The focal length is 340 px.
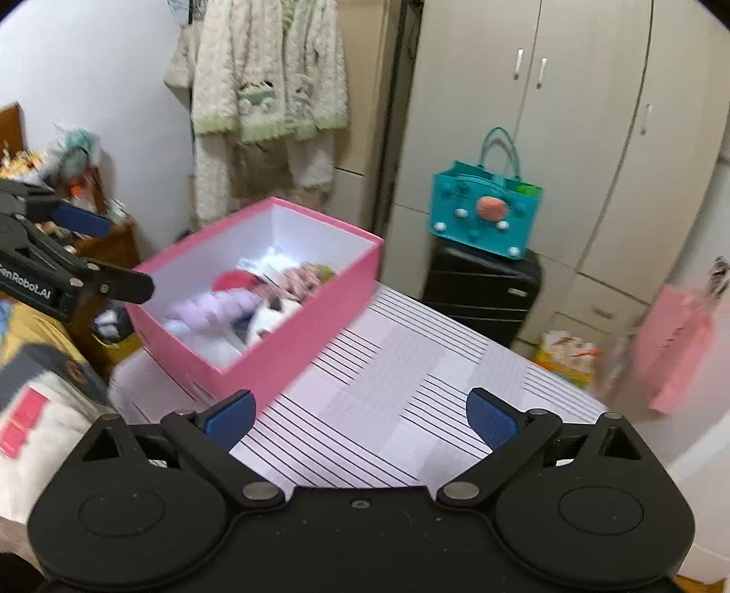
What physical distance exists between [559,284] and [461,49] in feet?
2.729

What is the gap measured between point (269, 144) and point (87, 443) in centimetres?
144.7

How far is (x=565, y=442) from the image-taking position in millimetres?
78

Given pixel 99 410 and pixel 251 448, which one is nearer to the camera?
pixel 251 448

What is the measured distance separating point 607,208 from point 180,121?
1.681 m

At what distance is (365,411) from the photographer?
1.210 feet

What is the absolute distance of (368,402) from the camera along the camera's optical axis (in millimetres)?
379

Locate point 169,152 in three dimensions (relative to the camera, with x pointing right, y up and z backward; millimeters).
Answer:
(-842, 726, -1213)

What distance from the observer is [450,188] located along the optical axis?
0.843 metres

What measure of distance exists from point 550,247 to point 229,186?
1.060 m

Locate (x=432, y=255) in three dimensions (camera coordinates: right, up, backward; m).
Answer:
(0.210, 0.175, -0.963)

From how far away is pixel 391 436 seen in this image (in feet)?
1.140

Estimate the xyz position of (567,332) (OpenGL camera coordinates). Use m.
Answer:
(0.789, -0.065, -1.119)

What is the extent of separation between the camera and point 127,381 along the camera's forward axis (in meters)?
0.344

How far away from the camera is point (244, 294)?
37.3 cm

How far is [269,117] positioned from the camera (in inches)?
33.56

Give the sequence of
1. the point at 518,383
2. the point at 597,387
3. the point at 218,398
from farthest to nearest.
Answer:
the point at 597,387 > the point at 518,383 > the point at 218,398

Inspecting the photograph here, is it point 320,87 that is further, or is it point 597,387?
point 597,387

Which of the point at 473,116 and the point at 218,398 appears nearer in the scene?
the point at 218,398

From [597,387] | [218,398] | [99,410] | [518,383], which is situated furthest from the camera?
[597,387]

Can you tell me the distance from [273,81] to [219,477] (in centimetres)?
104.1

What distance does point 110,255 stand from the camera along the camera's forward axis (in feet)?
2.906

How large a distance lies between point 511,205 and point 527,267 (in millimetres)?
199
